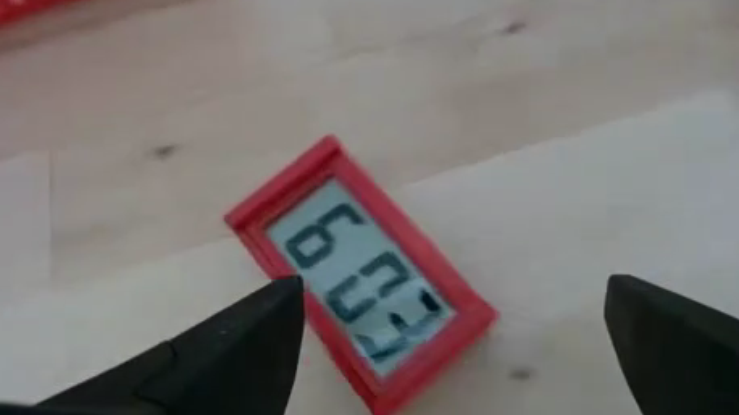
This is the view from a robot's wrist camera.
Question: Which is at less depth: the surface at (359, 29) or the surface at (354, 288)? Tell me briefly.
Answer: That would be the surface at (354, 288).

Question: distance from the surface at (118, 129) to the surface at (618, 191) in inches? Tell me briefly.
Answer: Around 5.7 in, point to point.

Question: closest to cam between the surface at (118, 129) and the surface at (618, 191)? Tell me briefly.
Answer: That's the surface at (618, 191).

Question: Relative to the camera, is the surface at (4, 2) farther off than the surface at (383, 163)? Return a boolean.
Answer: true

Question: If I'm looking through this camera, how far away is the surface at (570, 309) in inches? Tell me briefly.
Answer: I'd say 4.9 in.

